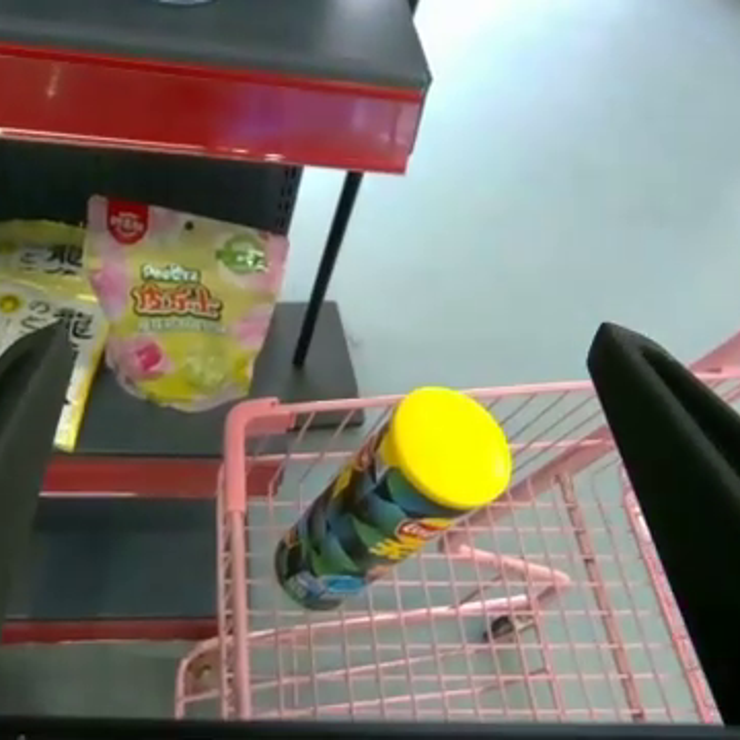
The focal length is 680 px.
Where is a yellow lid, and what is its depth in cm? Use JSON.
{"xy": [449, 451], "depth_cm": 34.5}
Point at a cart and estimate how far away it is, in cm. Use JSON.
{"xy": [516, 627], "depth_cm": 101.9}
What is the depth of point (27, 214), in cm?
76.1
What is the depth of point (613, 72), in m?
2.391
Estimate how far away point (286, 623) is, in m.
1.007
